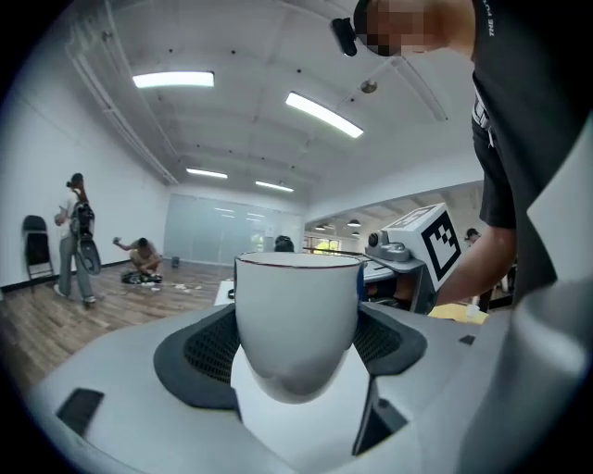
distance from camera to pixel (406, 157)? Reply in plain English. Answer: Pixel (406, 157) sits about 217 cm away.
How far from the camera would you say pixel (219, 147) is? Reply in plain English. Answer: Roughly 363 cm from the viewpoint.
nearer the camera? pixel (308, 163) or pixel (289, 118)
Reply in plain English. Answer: Pixel (289, 118) is closer.
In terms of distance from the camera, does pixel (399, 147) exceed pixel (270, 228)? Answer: No
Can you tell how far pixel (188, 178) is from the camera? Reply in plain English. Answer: Its depth is about 420 cm.
